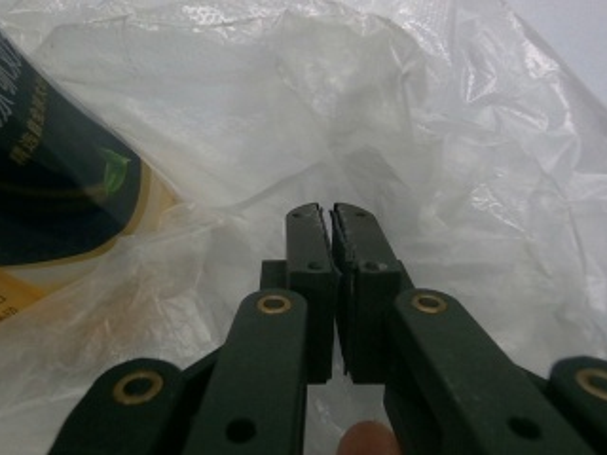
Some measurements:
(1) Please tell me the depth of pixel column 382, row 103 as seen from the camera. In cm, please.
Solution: Depth: 18 cm.
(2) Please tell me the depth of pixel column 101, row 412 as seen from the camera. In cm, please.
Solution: Depth: 5 cm.
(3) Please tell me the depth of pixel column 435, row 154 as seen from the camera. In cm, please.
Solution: Depth: 17 cm.
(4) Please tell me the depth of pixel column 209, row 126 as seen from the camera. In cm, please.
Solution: Depth: 18 cm.
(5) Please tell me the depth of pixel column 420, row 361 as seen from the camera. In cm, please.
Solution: Depth: 6 cm.
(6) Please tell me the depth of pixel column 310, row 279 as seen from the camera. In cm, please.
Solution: Depth: 8 cm.
